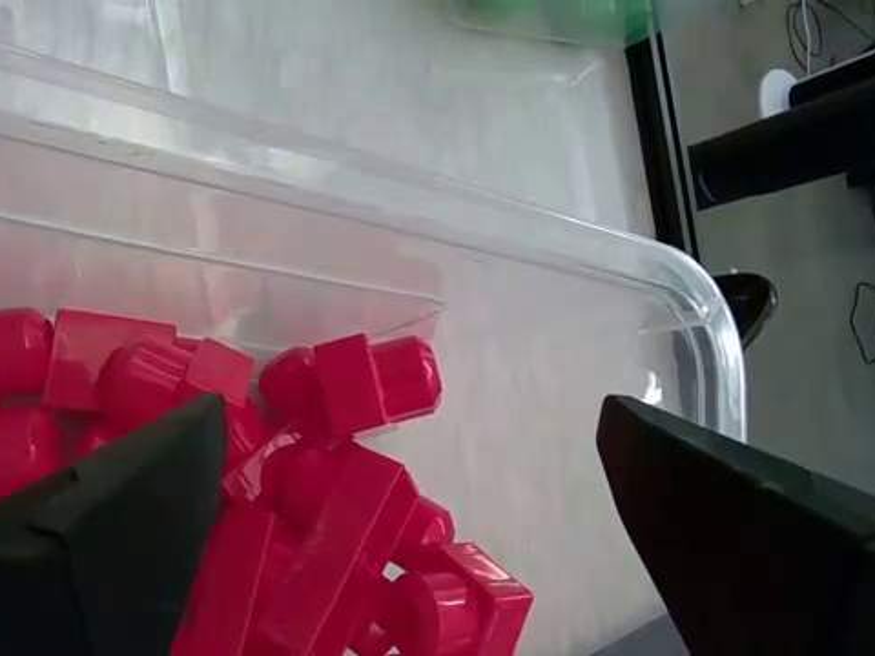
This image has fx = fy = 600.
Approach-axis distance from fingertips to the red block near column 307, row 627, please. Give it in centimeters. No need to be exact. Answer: The red block near column 307, row 627 is 4 cm ahead.
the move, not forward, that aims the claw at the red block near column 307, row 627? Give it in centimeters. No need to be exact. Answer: Shift it 3 cm left and 9 cm down.
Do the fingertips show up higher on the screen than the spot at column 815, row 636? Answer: Yes.
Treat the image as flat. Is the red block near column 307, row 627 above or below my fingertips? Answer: The red block near column 307, row 627 appears below the fingertips in the image.
